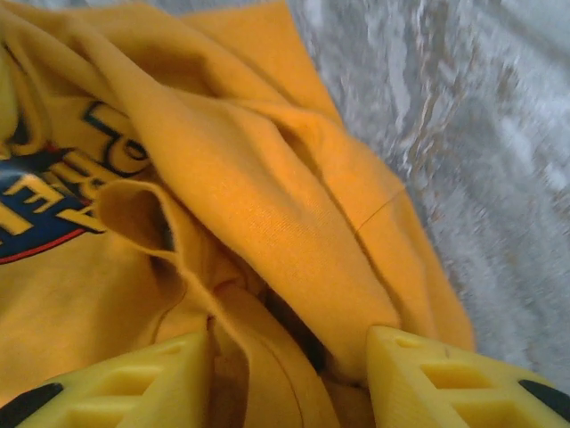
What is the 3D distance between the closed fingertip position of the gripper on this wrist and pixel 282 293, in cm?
1.4

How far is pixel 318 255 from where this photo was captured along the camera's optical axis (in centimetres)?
9.9

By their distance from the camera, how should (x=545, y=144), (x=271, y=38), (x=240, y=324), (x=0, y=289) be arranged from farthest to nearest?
1. (x=545, y=144)
2. (x=271, y=38)
3. (x=0, y=289)
4. (x=240, y=324)

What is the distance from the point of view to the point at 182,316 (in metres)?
0.116

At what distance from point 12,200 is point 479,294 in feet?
0.766

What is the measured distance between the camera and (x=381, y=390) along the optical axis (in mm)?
80

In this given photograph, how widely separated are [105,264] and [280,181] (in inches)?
2.97

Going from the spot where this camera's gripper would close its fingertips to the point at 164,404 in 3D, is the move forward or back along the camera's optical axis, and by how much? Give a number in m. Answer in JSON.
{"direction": "back", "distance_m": 0.033}

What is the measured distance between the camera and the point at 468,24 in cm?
23.8

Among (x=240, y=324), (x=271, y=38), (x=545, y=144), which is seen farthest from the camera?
(x=545, y=144)

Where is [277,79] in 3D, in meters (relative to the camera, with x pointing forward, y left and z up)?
(0.178, 0.005, 0.069)

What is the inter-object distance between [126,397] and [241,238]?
0.157 ft

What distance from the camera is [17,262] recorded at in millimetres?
136

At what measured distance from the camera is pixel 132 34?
0.492ft

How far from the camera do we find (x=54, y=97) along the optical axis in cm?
11.5

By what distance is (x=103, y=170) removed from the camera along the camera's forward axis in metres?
0.133

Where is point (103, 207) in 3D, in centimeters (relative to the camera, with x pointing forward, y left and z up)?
(12.1, 6.4, 0.2)

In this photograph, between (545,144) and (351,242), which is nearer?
(351,242)

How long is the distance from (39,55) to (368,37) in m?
0.186

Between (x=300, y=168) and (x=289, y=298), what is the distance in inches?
1.76

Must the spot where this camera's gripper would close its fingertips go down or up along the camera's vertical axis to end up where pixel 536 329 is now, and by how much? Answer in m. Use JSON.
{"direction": "down", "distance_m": 0.027}

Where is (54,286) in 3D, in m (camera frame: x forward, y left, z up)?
(0.124, 0.083, -0.026)

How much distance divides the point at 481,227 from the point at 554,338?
6.9cm

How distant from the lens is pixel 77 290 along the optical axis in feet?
0.398

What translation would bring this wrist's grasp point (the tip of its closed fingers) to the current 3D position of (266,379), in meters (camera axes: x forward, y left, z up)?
(-0.007, 0.006, -0.006)

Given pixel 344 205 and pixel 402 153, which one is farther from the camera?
pixel 402 153
